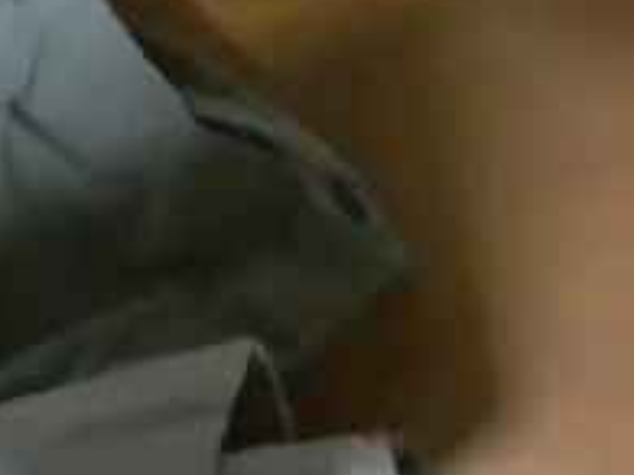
Distance of pixel (24, 356) from the lens, in inches?
About 12.8 inches
What distance is there between pixel (505, 284) and pixel (30, 222), in inches?
About 5.8 inches
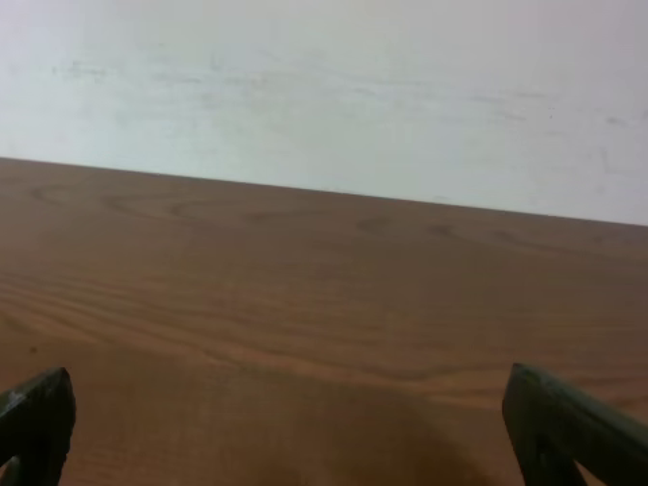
Distance of the white wall at pixel (289, 81) from the lens, in inches?
About 21.6 inches
What distance is there between pixel (358, 321) and the white wall at pixel (289, 81), in inches?
About 12.8 inches
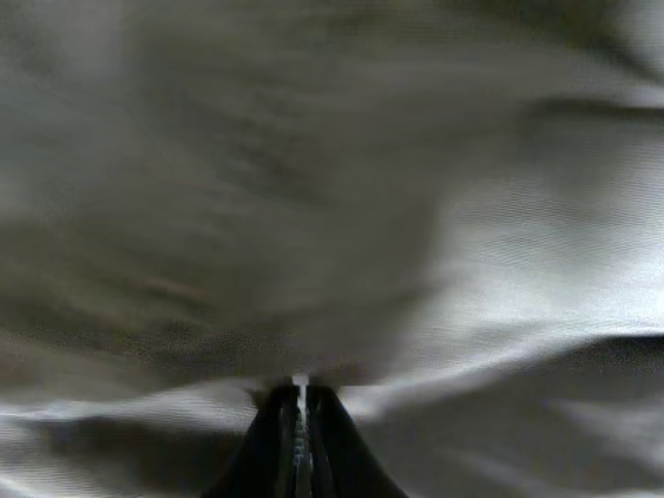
Distance of the grey cloth at pixel (412, 208) from the lens, in inches?
About 3.6 inches
What distance is there between the grey cloth at pixel (412, 208) and pixel (18, 238), in inches?
About 2.9 inches
